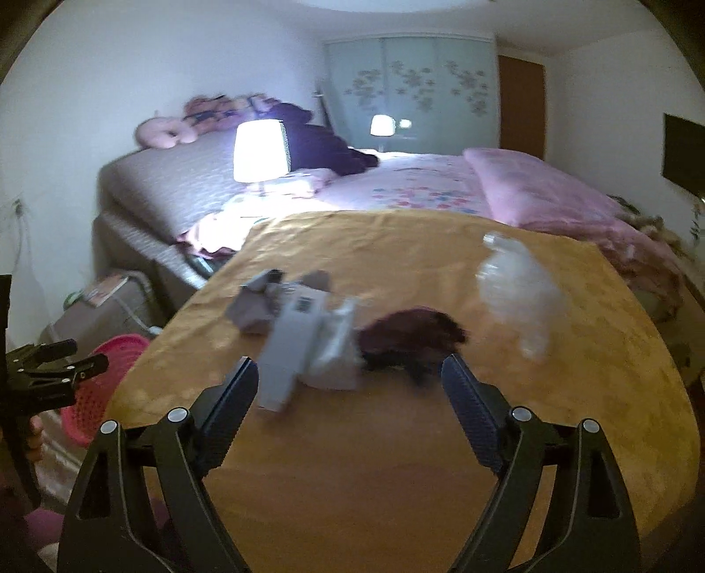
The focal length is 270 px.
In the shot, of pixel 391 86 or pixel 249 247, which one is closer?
pixel 249 247

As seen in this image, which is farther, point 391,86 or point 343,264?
point 391,86

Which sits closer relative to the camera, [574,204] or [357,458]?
[357,458]

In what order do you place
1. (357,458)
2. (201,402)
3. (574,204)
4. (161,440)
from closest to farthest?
(161,440) < (201,402) < (357,458) < (574,204)

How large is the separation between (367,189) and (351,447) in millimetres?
1125

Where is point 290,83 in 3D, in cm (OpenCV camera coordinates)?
(-59.8, -207.2, 210.2)

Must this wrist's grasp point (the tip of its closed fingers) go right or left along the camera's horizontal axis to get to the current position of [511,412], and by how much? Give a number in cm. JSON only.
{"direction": "right", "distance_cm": 4.8}

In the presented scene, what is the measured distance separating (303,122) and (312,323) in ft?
5.182

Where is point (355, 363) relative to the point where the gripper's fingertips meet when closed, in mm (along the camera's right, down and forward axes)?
(2, 10, 37)

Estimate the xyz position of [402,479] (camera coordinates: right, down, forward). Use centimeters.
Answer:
(3.1, 11.1, 12.9)

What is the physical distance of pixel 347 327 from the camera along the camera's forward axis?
17.6cm

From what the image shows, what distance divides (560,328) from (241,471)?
298 millimetres

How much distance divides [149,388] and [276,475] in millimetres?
142

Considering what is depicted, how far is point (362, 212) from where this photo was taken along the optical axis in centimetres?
46.6

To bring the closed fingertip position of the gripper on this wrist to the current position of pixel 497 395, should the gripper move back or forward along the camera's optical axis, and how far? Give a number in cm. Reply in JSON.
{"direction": "back", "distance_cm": 5.2}

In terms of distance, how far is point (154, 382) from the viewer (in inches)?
7.30

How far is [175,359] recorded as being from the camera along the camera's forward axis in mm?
208

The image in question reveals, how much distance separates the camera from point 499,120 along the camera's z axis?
258.2cm

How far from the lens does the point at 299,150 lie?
1366mm

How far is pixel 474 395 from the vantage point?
79 millimetres

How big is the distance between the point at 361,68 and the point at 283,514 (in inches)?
156.55

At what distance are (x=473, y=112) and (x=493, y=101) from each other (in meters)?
0.328

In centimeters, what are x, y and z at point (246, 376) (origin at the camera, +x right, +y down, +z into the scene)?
(-4.0, 3.4, 9.7)

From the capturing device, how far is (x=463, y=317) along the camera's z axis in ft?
0.779

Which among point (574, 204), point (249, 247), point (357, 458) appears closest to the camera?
point (357, 458)

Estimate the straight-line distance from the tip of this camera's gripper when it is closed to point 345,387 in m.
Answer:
0.062

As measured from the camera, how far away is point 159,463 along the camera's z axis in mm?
44
